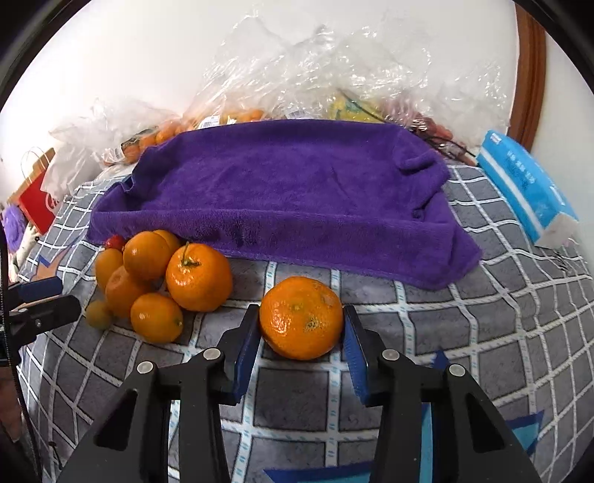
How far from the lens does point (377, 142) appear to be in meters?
0.254

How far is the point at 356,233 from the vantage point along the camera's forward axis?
134mm

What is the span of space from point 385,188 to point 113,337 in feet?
0.883

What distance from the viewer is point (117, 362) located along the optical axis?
105 millimetres

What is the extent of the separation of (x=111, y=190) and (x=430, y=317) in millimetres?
329

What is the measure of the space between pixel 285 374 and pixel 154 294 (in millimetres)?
90

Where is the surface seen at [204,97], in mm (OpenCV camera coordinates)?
(-176, -284, 321)

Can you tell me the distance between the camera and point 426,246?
12.8cm

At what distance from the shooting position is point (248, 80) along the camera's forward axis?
0.999ft

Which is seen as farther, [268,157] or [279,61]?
[279,61]

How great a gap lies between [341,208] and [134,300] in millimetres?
173

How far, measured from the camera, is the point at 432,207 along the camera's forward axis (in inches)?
5.90

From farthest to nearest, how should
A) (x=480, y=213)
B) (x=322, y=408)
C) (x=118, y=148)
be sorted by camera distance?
(x=118, y=148)
(x=480, y=213)
(x=322, y=408)

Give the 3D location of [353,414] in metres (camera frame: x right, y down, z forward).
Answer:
(0.026, 0.080, 0.091)

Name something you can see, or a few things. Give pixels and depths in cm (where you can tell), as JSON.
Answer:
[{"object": "red paper bag", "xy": [35, 193]}, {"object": "blue tissue pack", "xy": [526, 189]}, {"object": "grey checked cover", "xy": [482, 327], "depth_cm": 10.2}, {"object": "purple towel", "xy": [281, 185], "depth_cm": 21.9}, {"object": "lone orange", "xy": [300, 317], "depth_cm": 9.8}]

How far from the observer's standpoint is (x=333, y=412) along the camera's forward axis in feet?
0.305

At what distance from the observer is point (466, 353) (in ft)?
0.321

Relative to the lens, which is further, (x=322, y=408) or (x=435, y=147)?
(x=435, y=147)
